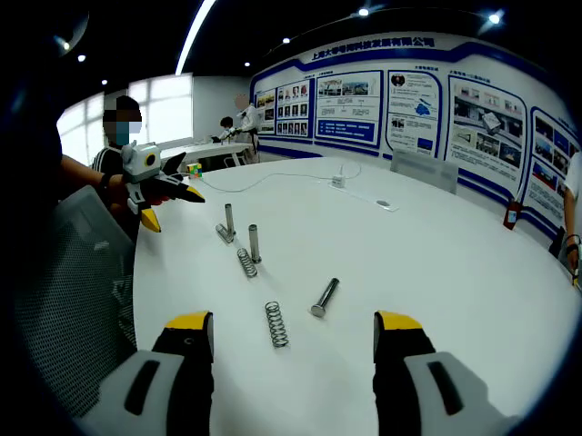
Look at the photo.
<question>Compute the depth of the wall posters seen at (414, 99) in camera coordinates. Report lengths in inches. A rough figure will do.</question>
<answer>57</answer>
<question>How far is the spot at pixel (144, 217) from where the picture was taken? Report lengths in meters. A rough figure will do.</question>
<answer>0.23</answer>
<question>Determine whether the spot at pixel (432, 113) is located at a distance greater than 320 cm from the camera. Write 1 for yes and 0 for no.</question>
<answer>0</answer>
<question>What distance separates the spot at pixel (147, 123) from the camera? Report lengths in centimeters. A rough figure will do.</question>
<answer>278</answer>
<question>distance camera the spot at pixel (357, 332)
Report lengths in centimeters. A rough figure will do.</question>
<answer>17</answer>
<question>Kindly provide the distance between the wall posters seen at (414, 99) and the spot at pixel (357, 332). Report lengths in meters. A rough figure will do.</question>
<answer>2.29</answer>
